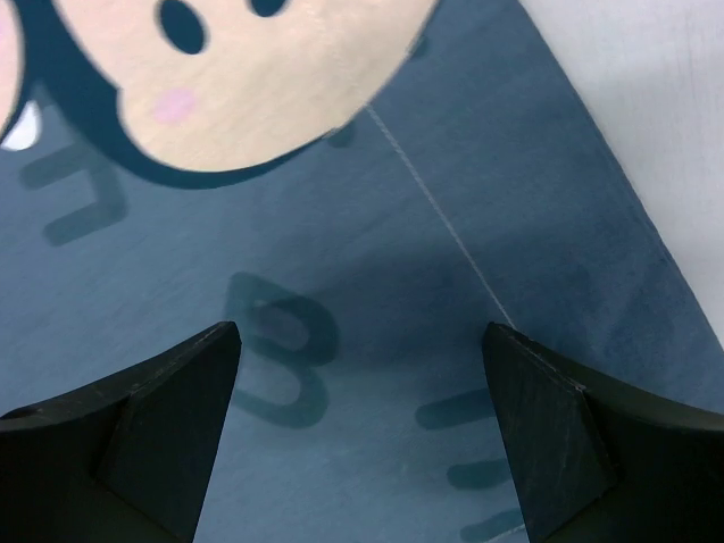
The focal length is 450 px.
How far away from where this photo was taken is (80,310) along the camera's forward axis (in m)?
0.178

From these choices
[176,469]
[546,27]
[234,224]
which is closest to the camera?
[176,469]

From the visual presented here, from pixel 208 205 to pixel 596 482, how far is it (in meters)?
0.140

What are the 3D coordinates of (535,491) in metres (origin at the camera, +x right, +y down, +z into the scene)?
(0.040, 0.051, 0.104)

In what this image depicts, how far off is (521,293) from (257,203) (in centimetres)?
9.4

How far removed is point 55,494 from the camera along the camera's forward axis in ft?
0.205

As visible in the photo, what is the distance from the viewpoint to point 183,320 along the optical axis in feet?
0.560

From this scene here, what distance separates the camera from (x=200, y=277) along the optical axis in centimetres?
16.6

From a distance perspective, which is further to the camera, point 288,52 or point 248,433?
point 248,433

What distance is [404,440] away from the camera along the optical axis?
6.48 inches

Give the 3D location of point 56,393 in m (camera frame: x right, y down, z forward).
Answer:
(-0.131, 0.052, 0.188)

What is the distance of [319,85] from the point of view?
14.5 cm

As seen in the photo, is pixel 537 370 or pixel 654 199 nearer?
pixel 537 370

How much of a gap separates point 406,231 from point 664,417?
0.094 metres

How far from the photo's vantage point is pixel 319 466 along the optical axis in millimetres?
173

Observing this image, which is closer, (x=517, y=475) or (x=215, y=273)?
(x=517, y=475)

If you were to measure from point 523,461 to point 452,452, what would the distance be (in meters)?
0.055

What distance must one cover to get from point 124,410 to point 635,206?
0.478 feet

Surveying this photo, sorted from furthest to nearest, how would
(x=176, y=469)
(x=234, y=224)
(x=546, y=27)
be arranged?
(x=234, y=224) → (x=546, y=27) → (x=176, y=469)

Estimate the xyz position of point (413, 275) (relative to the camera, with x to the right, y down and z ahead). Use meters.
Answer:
(0.017, 0.001, 0.152)

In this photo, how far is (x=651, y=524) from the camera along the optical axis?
2.55 inches

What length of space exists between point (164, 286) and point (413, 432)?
108mm

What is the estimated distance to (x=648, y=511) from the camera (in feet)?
0.209
